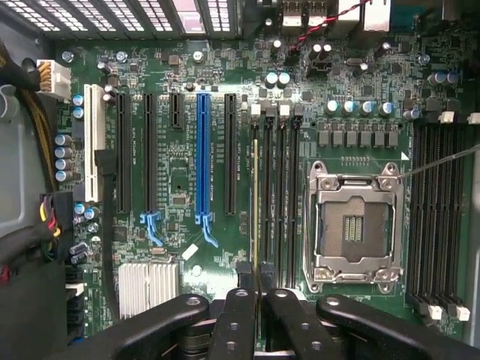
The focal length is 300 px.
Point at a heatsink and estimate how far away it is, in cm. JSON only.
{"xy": [147, 285], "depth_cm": 23.0}
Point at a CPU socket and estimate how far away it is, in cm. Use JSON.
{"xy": [352, 211], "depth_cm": 22.7}
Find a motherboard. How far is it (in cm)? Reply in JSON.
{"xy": [264, 154], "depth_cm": 22.6}
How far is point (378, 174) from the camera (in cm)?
22.7
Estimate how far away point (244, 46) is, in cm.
22.5
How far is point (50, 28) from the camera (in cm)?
20.8
